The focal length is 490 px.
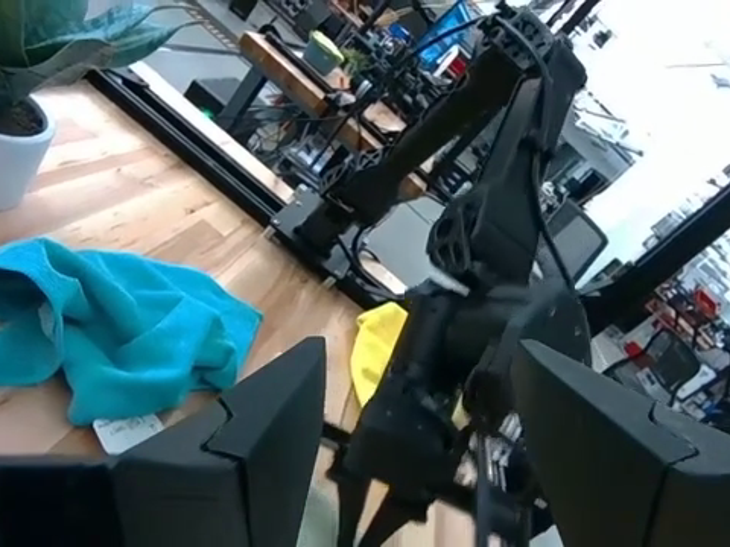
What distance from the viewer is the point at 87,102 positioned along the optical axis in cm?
62.8

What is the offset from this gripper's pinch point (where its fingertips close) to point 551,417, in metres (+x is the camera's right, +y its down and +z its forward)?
(0.018, 0.005, -0.026)

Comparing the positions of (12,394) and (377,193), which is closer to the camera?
(12,394)

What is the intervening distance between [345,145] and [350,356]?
1.21m

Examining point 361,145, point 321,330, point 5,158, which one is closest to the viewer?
point 5,158

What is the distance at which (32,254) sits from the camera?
1.008 feet

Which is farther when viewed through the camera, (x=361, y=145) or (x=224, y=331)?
(x=361, y=145)

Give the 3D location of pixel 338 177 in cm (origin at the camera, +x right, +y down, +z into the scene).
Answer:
(-3.6, -13.5, 69.1)

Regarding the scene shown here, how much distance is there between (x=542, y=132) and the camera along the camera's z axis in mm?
395

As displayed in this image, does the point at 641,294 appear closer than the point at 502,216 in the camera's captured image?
No

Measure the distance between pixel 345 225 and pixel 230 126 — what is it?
131.6cm

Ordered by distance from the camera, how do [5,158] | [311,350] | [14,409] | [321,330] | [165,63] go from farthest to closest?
[165,63], [321,330], [5,158], [14,409], [311,350]

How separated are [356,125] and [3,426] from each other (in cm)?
153.9

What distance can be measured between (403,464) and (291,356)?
24.2 cm

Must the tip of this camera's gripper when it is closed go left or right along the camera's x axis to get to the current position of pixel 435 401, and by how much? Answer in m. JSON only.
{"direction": "right", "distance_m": 0.033}

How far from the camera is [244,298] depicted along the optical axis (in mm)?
552

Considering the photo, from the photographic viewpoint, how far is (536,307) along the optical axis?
33.4cm

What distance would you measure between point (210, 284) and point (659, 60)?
507.9 cm

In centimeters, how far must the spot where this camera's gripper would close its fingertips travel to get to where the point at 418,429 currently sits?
21.7

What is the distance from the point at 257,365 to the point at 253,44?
57.33 inches

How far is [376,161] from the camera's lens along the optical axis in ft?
2.15

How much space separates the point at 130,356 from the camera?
0.35 meters

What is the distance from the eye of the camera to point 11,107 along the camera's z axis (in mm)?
392

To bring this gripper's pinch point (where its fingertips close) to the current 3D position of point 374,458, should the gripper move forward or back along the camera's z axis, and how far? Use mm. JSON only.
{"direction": "forward", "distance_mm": 201}

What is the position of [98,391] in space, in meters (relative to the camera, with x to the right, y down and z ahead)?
(-0.174, 0.077, 0.327)

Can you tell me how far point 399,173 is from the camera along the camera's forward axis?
0.65 m

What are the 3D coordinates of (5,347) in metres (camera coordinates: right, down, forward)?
(-0.227, 0.047, 0.317)
